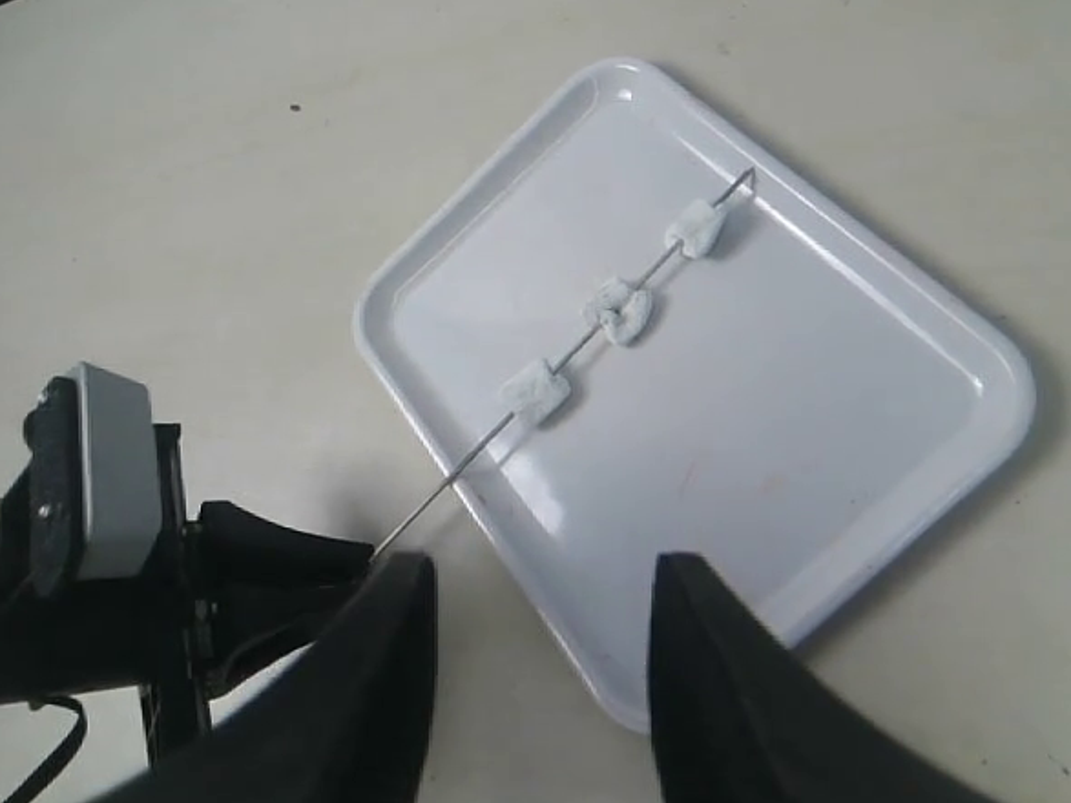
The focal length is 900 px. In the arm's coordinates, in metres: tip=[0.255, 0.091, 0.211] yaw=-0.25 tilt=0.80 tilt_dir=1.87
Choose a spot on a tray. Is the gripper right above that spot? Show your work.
Tray: pixel (814, 398)
Going straight down, the gripper lands at: (843, 650)
Gap right in the image ≈ -0.003 m
Gap up in the image ≈ 0.091 m
Image right, in the arm's axes = (cos(yaw), sin(yaw)) = (cos(-0.25), sin(-0.25)) = (0.969, -0.247)
Image up, in the arm's axes = (-sin(yaw), cos(yaw)) = (0.247, 0.969)
Move = gap right · image right + gap up · image up = -0.003 · (0.969, -0.247) + 0.091 · (0.247, 0.969) = (0.020, 0.089) m
New position = tip + move = (0.255, 0.091) + (0.020, 0.089) = (0.275, 0.180) m
Length of the move = √(0.020² + 0.089²) = 0.091 m
Lined up (within 0.02 m)? 0.091 ≥ 0.02, so no
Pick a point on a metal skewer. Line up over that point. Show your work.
Metal skewer: pixel (639, 283)
Going straight down, the gripper lands at: (843, 650)
Gap right in the image ≈ -0.074 m
Gap up in the image ≈ 0.152 m
Image right, in the arm's axes = (cos(yaw), sin(yaw)) = (cos(-0.25), sin(-0.25)) = (0.969, -0.247)
Image up, in the arm's axes = (-sin(yaw), cos(yaw)) = (0.247, 0.969)
Move = gap right · image right + gap up · image up = -0.074 · (0.969, -0.247) + 0.152 · (0.247, 0.969) = (-0.034, 0.166) m
New position = tip + move = (0.255, 0.091) + (-0.034, 0.166) = (0.221, 0.257) m
Length of the move = √((-0.034)² + 0.166²) = 0.169 m
Lined up before moving (within 0.02 m)? 0.169 ≥ 0.02, so no
